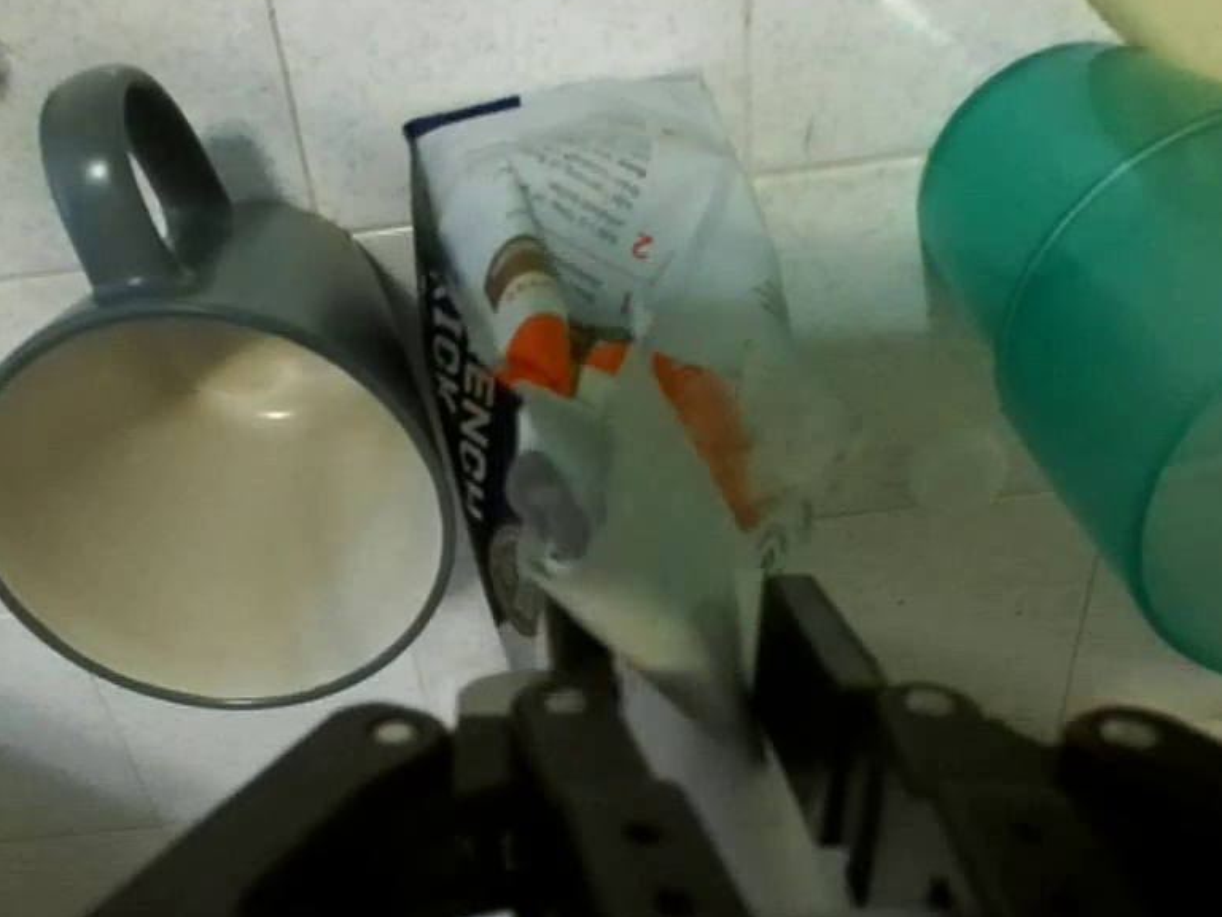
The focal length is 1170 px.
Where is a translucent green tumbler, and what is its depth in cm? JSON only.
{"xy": [1186, 357], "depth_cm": 17.7}
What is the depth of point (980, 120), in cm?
27.1
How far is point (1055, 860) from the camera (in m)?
0.094
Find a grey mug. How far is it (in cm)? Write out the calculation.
Position in the image: (199, 516)
Opposite edges: (157, 696), (281, 202)
Apparent size = sqrt((281 - 157)**2 + (696 - 202)**2) = 509 px
Real size ~ 12.1 cm
Depth = focal length * real size / apparent size = 1170 * 12.1 / 509 = 27.8 cm
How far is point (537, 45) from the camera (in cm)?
27.3
